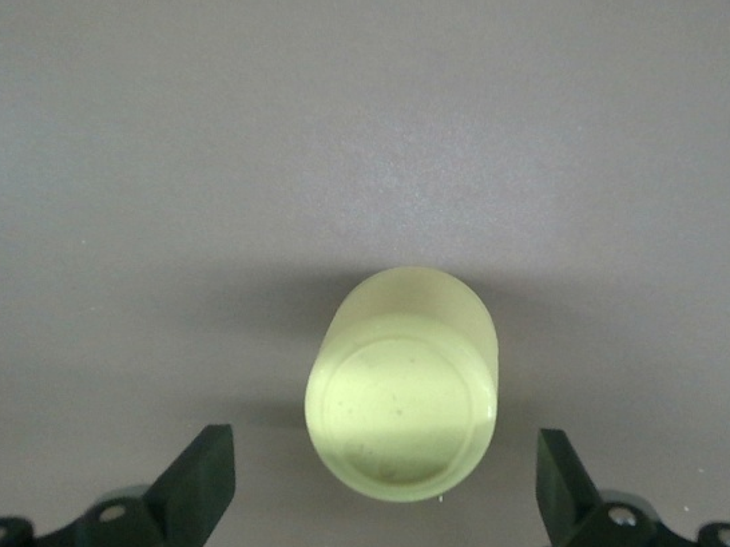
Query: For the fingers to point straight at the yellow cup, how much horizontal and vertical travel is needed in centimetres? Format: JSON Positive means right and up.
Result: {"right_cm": 0.4, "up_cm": 2.1}
